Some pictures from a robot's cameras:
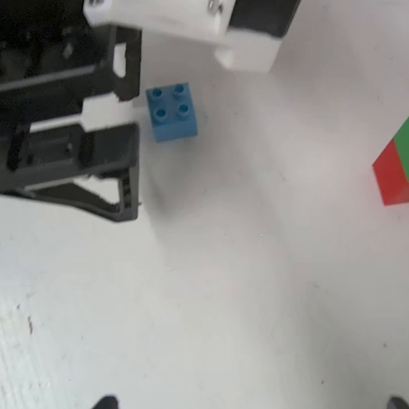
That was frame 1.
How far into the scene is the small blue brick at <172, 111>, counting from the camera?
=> It's roughly 0.281 m from the lens.
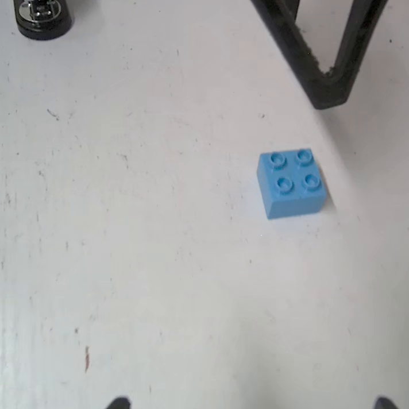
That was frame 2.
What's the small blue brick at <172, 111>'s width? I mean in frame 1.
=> Maybe 0.032 m.
